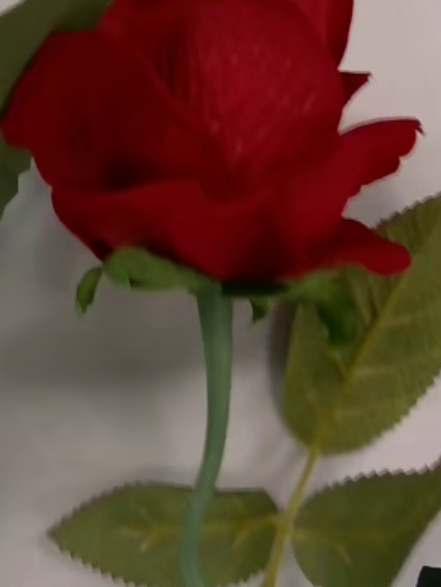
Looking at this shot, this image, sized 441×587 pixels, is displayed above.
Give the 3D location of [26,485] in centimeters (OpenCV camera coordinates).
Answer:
(-5.3, 5.3, 15.8)

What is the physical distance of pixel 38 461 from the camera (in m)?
0.159

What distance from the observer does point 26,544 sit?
156 millimetres

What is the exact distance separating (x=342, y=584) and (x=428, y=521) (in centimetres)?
2.8

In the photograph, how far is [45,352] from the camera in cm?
16.3

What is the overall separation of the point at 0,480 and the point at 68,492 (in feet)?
0.063

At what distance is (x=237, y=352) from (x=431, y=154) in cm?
7.9

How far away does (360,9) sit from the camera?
0.581 ft

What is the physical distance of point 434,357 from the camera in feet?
0.541

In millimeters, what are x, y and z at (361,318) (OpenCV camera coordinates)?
(38, 7, 165)

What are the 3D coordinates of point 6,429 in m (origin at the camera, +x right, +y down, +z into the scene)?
(-0.059, 0.038, 0.160)

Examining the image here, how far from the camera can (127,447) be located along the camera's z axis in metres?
0.160

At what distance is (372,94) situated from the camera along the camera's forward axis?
0.174 m

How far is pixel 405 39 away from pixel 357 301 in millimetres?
78

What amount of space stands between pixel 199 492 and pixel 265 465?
1.9 cm

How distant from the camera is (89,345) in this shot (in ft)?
0.536

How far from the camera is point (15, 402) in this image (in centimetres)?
16.1

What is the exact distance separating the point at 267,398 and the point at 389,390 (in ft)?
0.107
